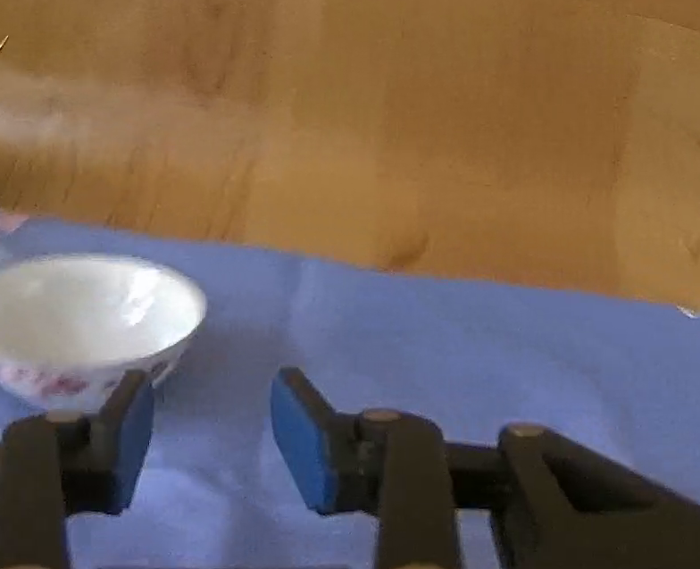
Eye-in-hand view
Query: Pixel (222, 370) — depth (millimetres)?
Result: 270 millimetres
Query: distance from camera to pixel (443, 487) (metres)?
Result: 0.085 metres
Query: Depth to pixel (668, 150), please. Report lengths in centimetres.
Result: 44.2 centimetres
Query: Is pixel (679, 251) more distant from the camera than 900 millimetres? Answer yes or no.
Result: No
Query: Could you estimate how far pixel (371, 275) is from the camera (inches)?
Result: 15.0 inches
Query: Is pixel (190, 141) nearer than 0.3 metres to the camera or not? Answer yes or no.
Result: No
